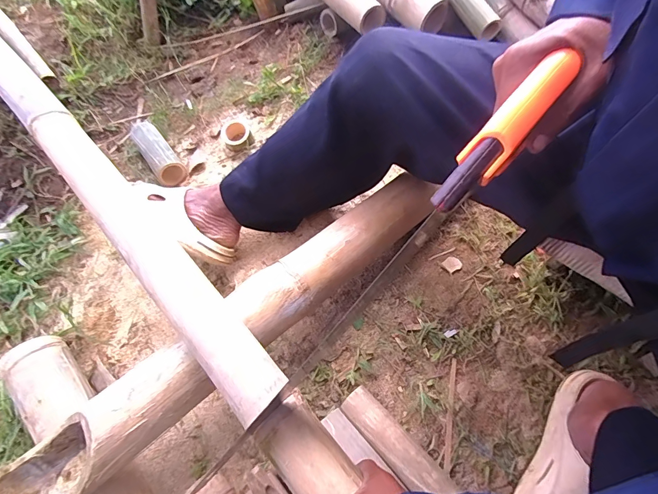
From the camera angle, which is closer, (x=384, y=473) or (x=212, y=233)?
(x=384, y=473)

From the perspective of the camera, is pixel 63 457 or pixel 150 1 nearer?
pixel 63 457

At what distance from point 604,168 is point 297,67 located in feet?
2.626

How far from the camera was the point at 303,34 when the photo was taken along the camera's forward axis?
0.941 metres

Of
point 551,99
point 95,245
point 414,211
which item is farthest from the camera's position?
point 95,245

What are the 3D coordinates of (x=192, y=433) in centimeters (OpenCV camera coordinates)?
(-20.7, 28.4, 56.1)

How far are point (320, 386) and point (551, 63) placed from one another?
49.8cm

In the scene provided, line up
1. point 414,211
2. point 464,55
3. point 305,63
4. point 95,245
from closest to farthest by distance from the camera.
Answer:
point 464,55 → point 414,211 → point 95,245 → point 305,63

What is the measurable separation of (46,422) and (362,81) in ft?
2.071

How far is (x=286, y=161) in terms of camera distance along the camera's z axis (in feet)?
1.867

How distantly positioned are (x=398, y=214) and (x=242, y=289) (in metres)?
0.267

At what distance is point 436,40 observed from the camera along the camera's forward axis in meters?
0.452

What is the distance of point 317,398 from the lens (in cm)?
57.0

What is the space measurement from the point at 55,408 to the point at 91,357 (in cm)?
12.1

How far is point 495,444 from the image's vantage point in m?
0.526

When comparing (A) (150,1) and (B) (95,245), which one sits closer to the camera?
(B) (95,245)

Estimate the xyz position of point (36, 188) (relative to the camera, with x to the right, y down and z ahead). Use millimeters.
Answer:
(-674, -134, 848)

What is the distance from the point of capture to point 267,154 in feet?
1.929

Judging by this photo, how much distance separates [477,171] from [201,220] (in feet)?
1.604

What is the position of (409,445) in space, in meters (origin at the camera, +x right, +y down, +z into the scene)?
(0.109, 0.267, 0.497)

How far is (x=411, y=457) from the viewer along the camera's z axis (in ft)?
1.601

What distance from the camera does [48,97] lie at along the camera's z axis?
615 millimetres

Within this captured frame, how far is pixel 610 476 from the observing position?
38.4 cm
